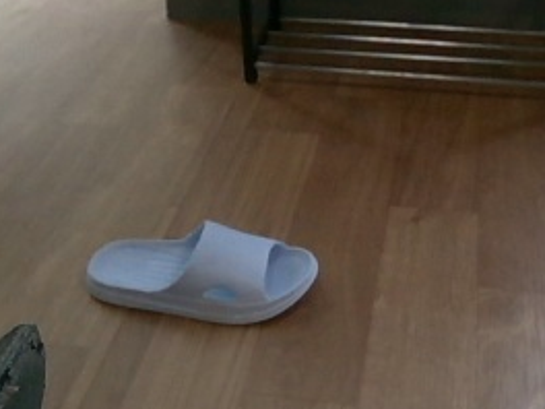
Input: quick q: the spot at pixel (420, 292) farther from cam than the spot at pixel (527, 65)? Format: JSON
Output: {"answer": false}
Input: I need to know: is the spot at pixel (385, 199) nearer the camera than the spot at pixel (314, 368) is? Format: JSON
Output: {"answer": false}
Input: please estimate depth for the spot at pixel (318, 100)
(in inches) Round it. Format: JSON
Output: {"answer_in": 48}
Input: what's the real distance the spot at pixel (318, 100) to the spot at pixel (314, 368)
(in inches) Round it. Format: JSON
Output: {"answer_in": 21}
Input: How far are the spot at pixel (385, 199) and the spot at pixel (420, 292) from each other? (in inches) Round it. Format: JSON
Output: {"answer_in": 7}
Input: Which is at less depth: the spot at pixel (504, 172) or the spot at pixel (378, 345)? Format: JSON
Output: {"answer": "spot at pixel (378, 345)"}
